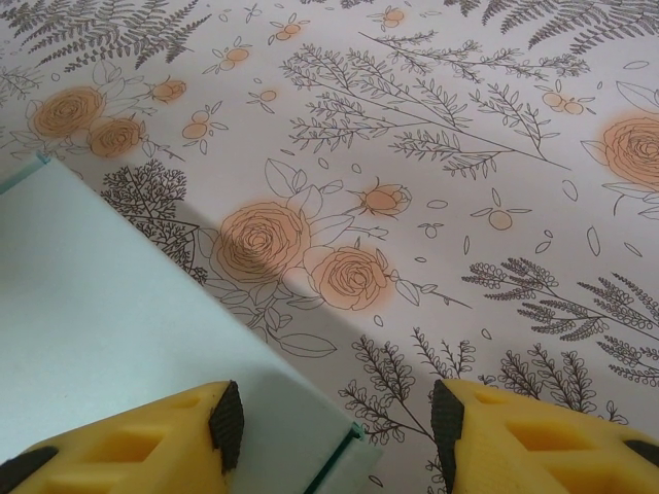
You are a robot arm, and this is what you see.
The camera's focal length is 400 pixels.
- What's the camera's distance to the point at (124,480)?
- about 2.2in
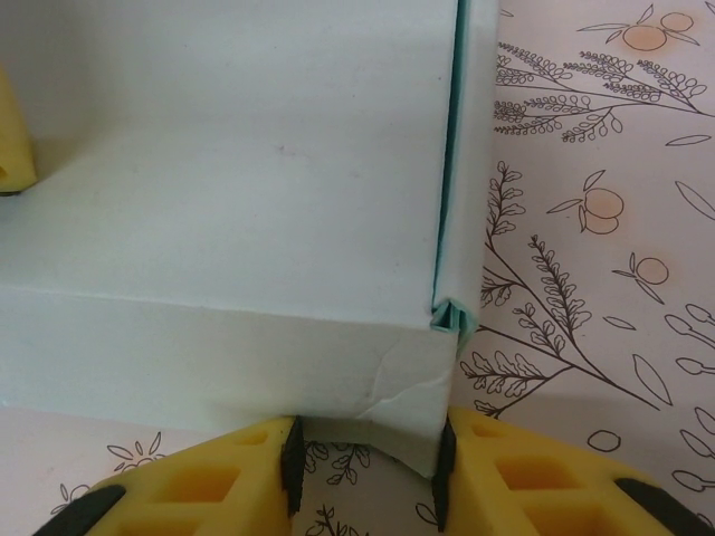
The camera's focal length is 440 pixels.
- What's the camera's distance to the point at (200,352)?
- about 3.2in
